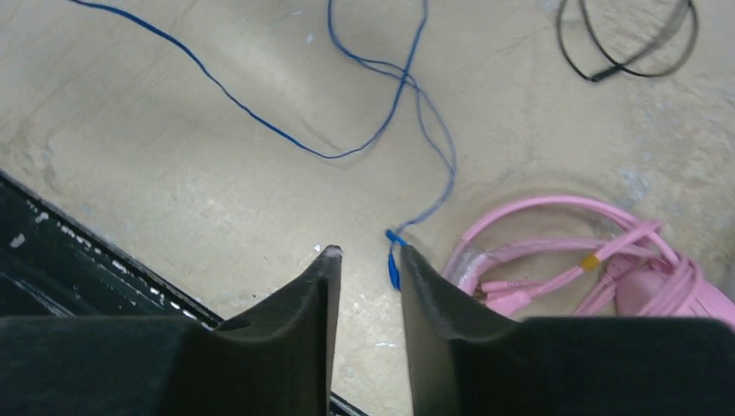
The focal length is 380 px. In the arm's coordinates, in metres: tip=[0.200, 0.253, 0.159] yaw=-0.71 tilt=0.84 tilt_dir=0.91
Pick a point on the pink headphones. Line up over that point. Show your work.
Pink headphones: pixel (657, 286)
Where the gripper would land: (383, 221)
Error right in the image ≈ 0.179 m
Error up in the image ≈ -0.037 m
Image right, in the arm's axes = (cos(yaw), sin(yaw)) = (cos(-0.71), sin(-0.71)) = (0.758, -0.652)
Image up, in the arm's axes = (-sin(yaw), cos(yaw)) = (0.652, 0.758)
Move = error right × image right + error up × image up = 0.179 × (0.758, -0.652) + (-0.037) × (0.652, 0.758) = (0.112, -0.145) m
New position = tip + move = (0.200, 0.253) + (0.112, -0.145) = (0.312, 0.108) m
Length of the move = √(0.112² + (-0.145)²) = 0.183 m
Lined up to begin with (within 0.02 m)? 0.183 ≥ 0.02, so no
